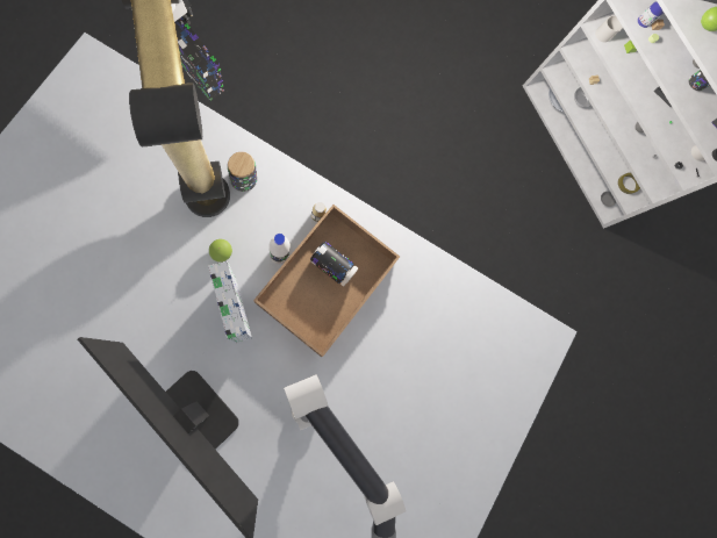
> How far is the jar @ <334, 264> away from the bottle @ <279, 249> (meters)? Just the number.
0.19
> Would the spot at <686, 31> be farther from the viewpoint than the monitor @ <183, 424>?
yes
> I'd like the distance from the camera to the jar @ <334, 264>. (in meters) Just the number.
1.65
